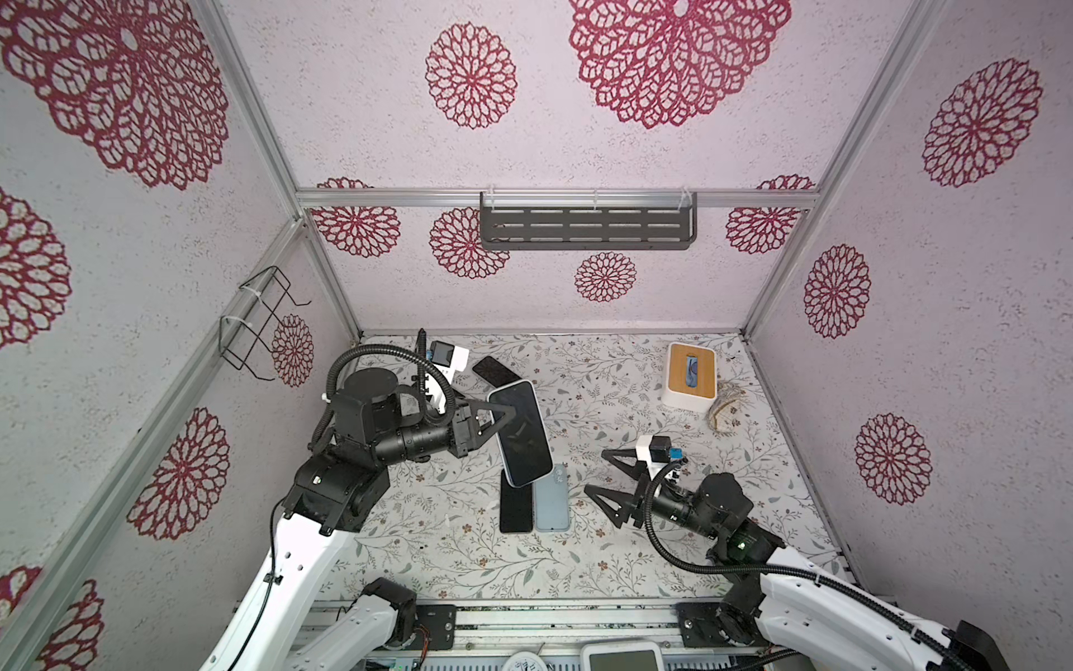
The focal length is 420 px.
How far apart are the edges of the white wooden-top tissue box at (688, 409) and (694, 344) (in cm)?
18.9
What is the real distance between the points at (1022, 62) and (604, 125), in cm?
60.1
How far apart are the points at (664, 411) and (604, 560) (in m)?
0.407
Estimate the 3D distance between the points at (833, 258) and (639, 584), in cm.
83.3
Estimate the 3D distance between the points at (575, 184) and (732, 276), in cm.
51.7
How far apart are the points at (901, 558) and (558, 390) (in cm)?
76.5
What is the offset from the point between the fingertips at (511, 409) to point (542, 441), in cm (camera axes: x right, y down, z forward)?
4.5, 5.0, 2.9
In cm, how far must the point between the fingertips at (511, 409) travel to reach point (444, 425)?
10.7
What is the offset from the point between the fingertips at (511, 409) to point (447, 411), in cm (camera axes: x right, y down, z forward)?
-7.3, -0.5, -8.1
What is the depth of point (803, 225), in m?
0.997
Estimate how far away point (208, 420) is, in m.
0.720
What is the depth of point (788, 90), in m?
0.799
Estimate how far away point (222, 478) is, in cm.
75.2
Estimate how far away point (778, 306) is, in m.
1.162
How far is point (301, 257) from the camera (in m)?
1.010
